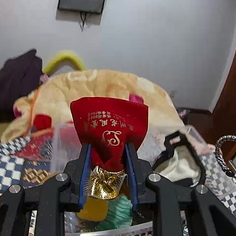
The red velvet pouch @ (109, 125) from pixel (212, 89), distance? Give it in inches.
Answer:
Approximately 95.1 in.
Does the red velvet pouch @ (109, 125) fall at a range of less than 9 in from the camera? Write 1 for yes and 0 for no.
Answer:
1
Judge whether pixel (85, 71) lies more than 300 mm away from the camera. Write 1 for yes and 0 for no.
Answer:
1
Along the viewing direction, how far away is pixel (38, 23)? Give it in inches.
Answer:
43.2 in from the camera.
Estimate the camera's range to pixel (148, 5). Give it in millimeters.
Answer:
Close to 1216 mm.
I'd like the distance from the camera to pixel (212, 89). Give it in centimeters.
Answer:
It's roughly 202.7 cm from the lens.
